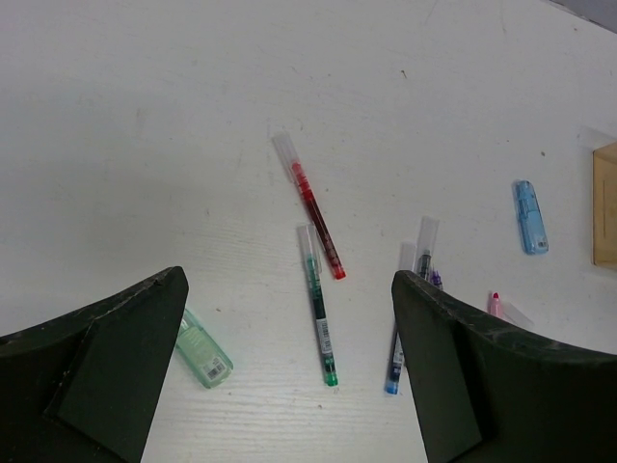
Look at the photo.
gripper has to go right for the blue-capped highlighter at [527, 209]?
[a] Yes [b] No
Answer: a
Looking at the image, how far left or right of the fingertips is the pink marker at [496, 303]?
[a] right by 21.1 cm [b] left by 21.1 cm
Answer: a
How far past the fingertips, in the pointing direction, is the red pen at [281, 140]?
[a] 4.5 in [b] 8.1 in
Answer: b
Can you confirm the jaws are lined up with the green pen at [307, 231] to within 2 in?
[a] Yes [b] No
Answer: b
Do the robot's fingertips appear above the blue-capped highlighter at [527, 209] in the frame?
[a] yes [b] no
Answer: b
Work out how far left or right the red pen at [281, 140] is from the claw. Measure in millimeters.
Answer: left by 14 mm
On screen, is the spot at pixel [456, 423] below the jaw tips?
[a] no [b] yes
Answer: b
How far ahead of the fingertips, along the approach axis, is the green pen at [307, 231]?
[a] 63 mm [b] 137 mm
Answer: b
